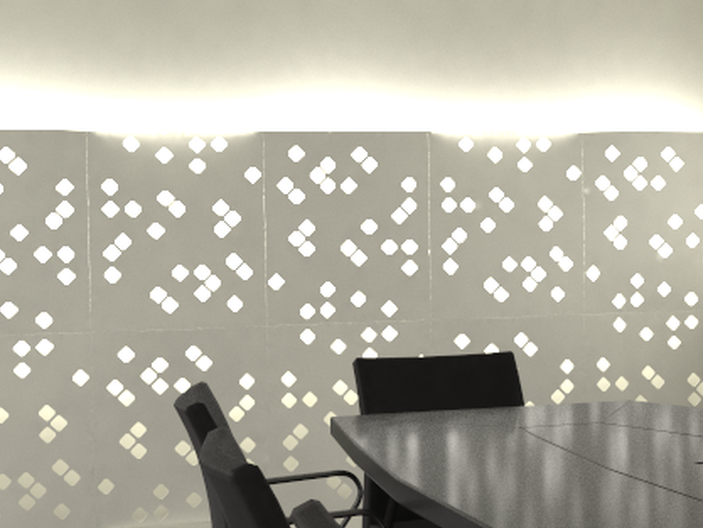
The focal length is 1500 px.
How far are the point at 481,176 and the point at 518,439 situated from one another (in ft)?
8.42

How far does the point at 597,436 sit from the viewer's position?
284 centimetres

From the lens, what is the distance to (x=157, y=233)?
5.02 metres

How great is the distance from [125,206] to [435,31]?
4.34 ft

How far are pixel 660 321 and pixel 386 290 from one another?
1.08m

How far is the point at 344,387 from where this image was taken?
207 inches

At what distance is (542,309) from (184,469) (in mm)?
1395

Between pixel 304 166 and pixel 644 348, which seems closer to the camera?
pixel 304 166

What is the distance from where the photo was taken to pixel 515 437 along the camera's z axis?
9.27 feet

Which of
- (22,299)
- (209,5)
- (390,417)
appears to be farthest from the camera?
(209,5)

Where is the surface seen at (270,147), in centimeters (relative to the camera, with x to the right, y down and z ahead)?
(-27, -39, 500)

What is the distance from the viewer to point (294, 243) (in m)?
5.19

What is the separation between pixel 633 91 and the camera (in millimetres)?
5635

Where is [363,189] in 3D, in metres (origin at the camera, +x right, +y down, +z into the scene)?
(0.04, -0.25, 5.11)

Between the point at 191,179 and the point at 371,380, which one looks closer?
the point at 371,380

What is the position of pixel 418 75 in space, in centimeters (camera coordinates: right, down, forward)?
(24, -67, 534)

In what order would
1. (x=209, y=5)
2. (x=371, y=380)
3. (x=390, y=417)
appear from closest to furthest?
(x=390, y=417) < (x=371, y=380) < (x=209, y=5)

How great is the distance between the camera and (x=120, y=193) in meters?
4.84

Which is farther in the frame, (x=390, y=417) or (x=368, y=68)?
(x=368, y=68)

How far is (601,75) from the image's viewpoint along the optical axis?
18.3 feet

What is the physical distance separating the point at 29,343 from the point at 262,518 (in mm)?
3055

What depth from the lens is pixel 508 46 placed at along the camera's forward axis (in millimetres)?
5462

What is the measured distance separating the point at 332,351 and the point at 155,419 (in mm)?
656
